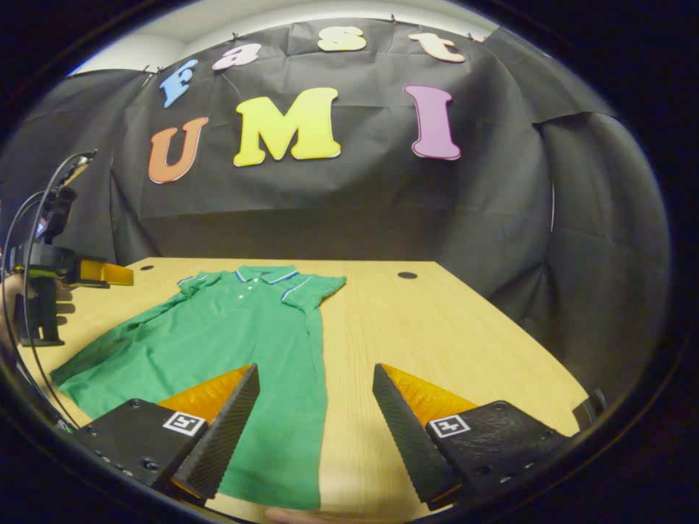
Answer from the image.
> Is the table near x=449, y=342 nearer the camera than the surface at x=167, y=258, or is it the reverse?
The table near x=449, y=342.
